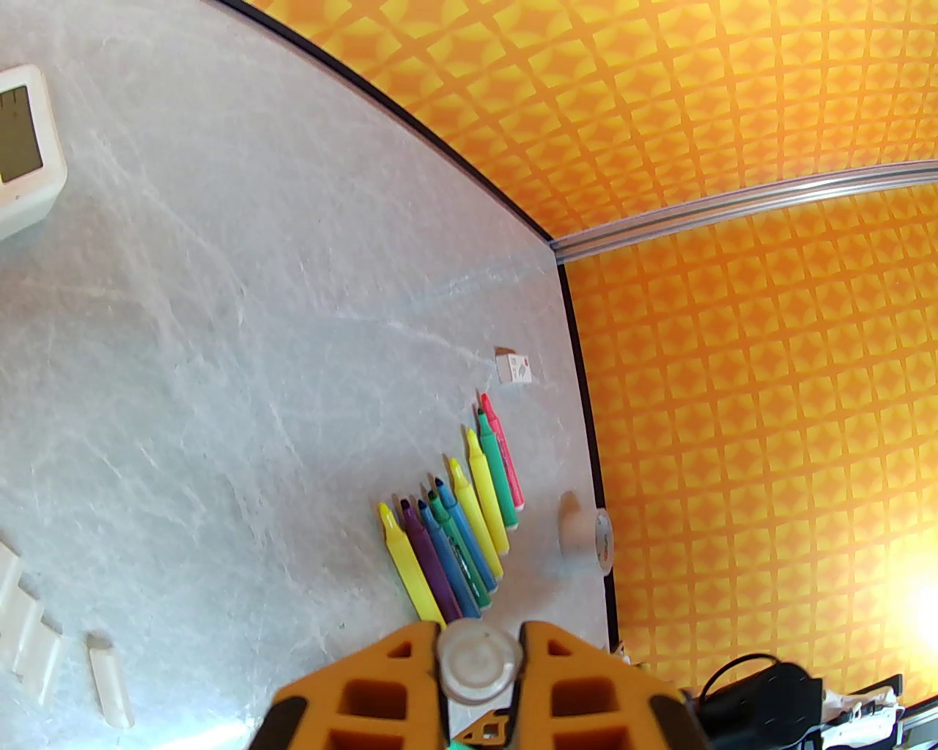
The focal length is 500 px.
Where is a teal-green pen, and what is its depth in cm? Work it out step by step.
Location: (486, 439)
Edge pixels: (478, 410), (514, 527)
Size in pixels = √((514 − 478)² + (527 − 410)²) = 122 px
Physical size ≈ 11.7 cm
Depth = focal length × physical size ÷ size in pixels = 500 × 11.7 ÷ 122 = 48.0 cm
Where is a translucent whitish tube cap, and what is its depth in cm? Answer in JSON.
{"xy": [480, 660], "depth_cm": 7.3}
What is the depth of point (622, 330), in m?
0.830
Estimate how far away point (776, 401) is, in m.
0.686
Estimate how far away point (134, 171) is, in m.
0.197
